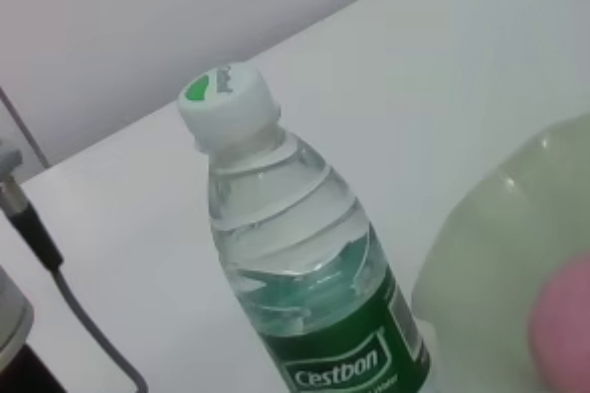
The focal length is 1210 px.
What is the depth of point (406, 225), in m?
0.653
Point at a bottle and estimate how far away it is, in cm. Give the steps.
Location: (300, 253)
Edge pixels: (239, 302), (373, 234)
Apparent size = √((373 − 239)² + (302 − 234)²) = 150 px
Actual size ≈ 5.7 cm
Depth = focal length × actual size / apparent size = 1210 × 5.7 / 150 = 46.0 cm
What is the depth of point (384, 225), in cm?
66.1
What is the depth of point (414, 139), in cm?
72.9
